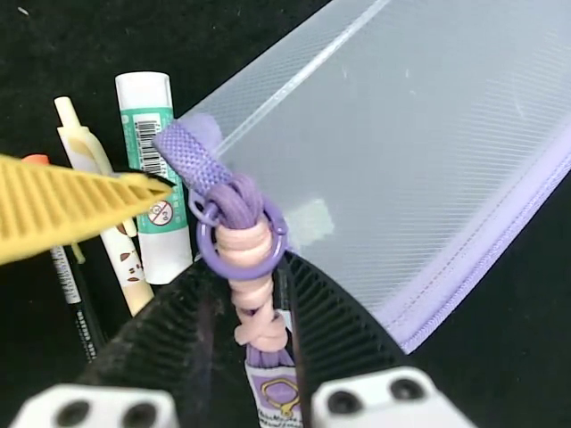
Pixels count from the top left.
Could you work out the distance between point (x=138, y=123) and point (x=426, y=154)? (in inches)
5.2
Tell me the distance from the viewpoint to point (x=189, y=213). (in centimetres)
17.2
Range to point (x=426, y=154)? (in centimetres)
19.6
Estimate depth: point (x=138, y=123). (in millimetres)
156
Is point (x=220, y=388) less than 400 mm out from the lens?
yes
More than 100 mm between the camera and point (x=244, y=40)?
yes
